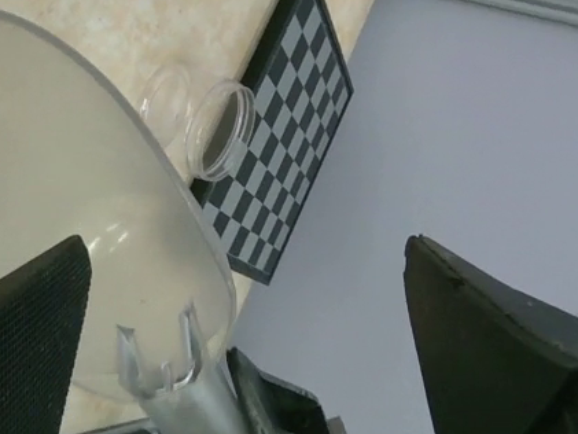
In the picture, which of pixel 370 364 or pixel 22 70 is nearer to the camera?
pixel 22 70

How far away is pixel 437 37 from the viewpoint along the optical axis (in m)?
0.915

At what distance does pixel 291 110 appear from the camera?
2.275 feet

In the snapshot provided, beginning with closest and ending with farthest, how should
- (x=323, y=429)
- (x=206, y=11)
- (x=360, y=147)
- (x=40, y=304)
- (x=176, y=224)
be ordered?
(x=40, y=304)
(x=176, y=224)
(x=323, y=429)
(x=206, y=11)
(x=360, y=147)

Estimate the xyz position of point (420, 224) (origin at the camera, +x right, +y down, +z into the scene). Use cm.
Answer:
(18.6, 1.0, 86.4)

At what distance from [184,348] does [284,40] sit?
1.605ft

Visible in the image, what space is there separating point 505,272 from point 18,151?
0.793 metres

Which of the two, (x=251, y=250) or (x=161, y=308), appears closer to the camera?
(x=161, y=308)

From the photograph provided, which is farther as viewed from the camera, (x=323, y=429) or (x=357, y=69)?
(x=357, y=69)

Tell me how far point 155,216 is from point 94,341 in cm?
5.2

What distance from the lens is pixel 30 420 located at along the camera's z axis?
10.4 cm

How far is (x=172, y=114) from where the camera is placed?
1.649 ft

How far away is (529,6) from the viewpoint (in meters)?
0.879

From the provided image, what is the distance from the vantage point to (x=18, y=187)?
0.408 feet

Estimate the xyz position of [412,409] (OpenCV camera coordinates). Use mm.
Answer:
(163, 256, 823)

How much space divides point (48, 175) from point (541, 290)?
796 mm

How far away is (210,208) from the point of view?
23.23 inches

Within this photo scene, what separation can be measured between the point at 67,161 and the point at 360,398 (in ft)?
2.543

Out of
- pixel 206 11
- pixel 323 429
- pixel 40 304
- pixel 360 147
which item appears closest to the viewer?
pixel 40 304

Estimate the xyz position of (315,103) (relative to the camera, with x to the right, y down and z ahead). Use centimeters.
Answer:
(3.2, -14.5, 75.7)

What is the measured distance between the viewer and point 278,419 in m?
0.244

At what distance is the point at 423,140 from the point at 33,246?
0.804 meters

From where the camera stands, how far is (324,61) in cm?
73.5
